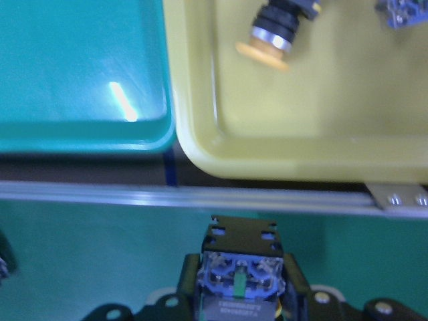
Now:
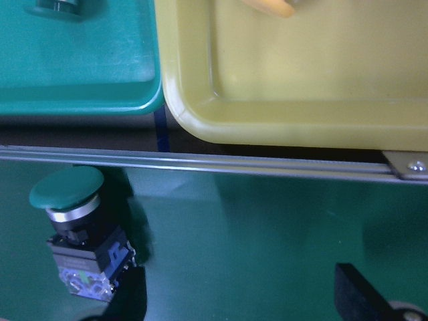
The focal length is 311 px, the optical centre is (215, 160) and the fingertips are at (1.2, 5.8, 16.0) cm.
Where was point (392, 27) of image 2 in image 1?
[369, 79]
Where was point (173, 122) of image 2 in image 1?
[182, 157]
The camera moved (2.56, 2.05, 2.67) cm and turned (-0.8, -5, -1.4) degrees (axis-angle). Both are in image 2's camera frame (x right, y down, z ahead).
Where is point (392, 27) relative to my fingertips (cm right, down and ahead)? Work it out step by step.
Match in image 1: (369, 79)
Lens distortion: small
Corrected for the turn = (369, 79) rotated by (0.8, 5, 1.4) degrees = (407, 75)
Disparity in y = 75 - 27 = 48 px
Pixels from centre = 75 - 160 = -85 px
Depth = (focal length × move down - pixels from centre × move ahead) / disparity = (311 × 2.05 - (-85) × 2.67) / 48 = (637.55 - (-226.95)) / 48 = 864.5 / 48 = 18.0 cm
Right of the camera = (x - centre x) × depth / focal length = (392 - 215) × 18.0 / 311 = 10.2 cm
Down from the camera = (y - centre y) × depth / focal length = (27 - 160) × 18.0 / 311 = -7.7 cm
From the fingertips = (right, down, depth) - fingertips = (10.2, -7.7, 18.0) - (1.2, 5.8, 16.0) = (9.0, -13.5, 2.0) cm
Between the fingers? no
